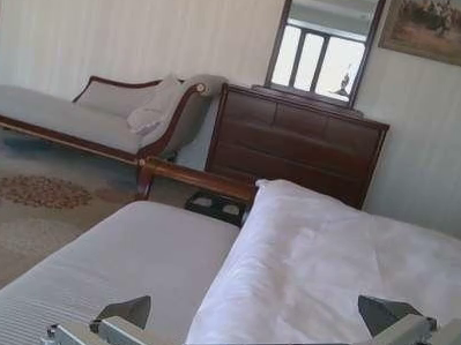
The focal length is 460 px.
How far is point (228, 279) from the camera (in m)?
1.020
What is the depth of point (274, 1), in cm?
340.0
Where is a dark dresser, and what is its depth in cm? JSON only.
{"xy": [273, 134], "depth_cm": 316.6}
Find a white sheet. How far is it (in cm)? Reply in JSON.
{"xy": [306, 253], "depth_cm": 113.9}
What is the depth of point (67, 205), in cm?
264.5
